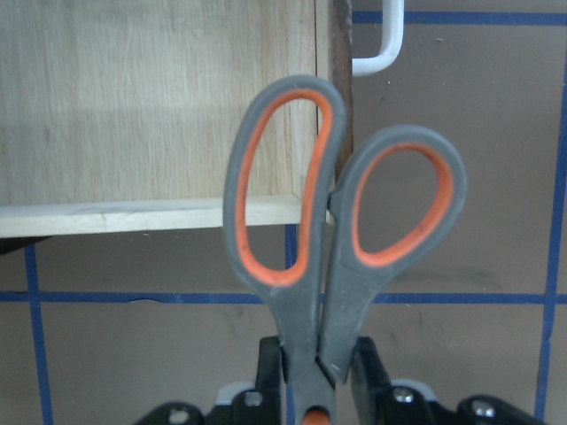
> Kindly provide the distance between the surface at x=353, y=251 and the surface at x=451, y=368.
About 31.4 cm
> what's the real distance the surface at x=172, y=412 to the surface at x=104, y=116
About 18.6 cm
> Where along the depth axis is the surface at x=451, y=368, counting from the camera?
About 38.9 cm
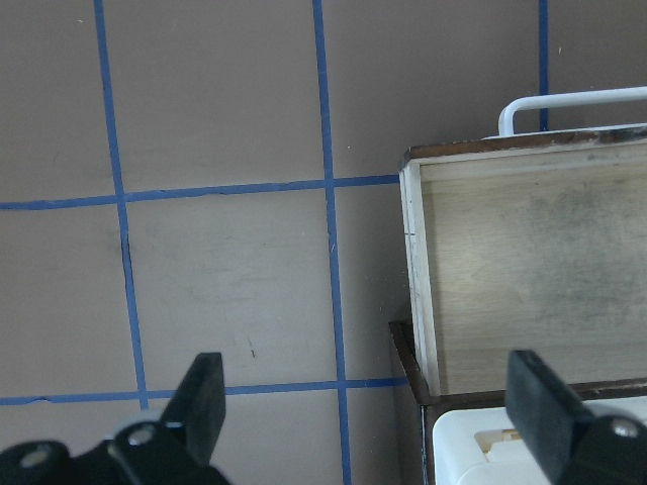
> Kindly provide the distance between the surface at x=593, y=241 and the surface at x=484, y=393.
About 17.5 cm
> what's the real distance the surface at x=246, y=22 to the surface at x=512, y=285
About 38.8 cm
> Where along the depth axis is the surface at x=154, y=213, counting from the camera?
About 54.0 cm
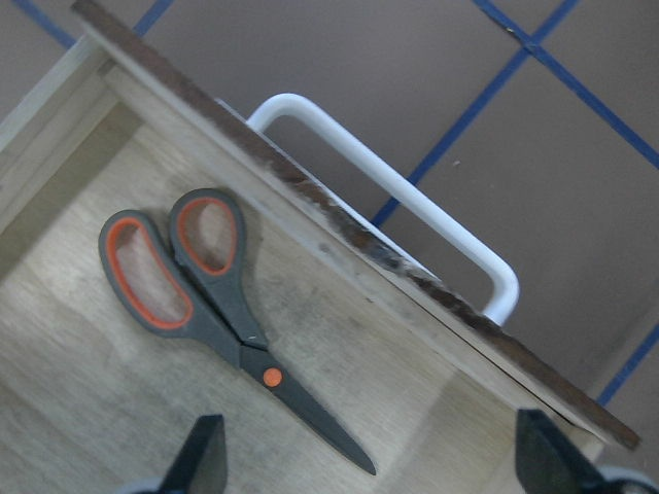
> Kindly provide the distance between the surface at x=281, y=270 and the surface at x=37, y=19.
About 29.2 cm
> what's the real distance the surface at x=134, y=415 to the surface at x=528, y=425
About 20.5 cm
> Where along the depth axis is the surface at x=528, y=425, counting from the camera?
About 13.6 cm
